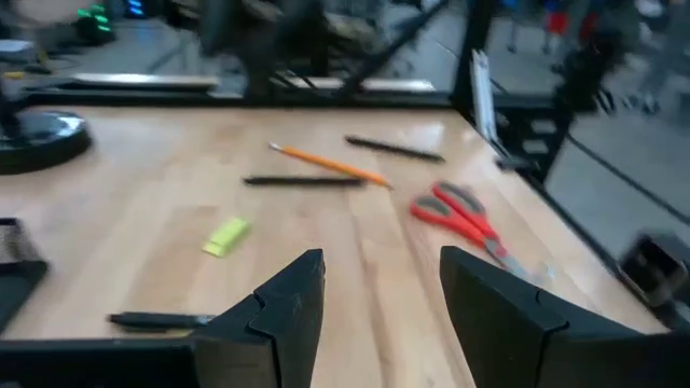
Quick one: is the scissors seen at 451,209 leftward of the tool tip? (Y/N)
Answer: N.
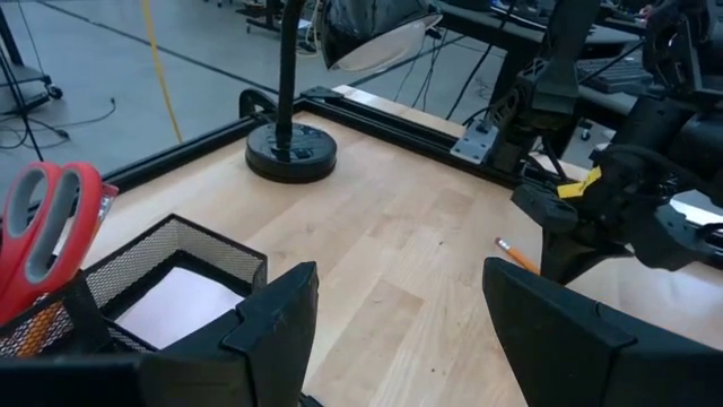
Quick one: is the orange pencil seen at 511,250 leftward of the tool tip? (Y/N)
Answer: N.
